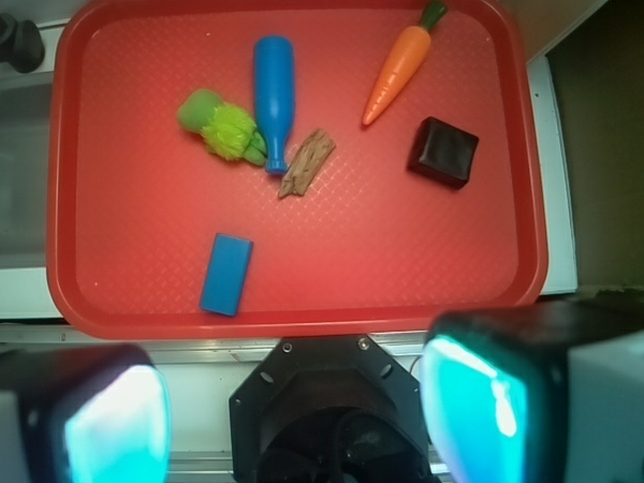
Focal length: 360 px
> Depth reading at the carrot at (400, 66)?
around 28.3 centimetres
> From this vantage point, how far off is the blue bottle at (275, 97)?
around 26.5 centimetres
> What's the camera depth reading for point (448, 56)?
around 30.5 centimetres
> Report the depth value at the blue block at (227, 275).
around 26.1 centimetres
> what is distance of the black block at (443, 152) to the camera
around 27.5 centimetres
> what is the distance from camera to point (359, 101) minus the distance to the green plush toy at (221, 128)
around 4.0 centimetres
> Point (173, 307) — depth?
around 26.8 centimetres
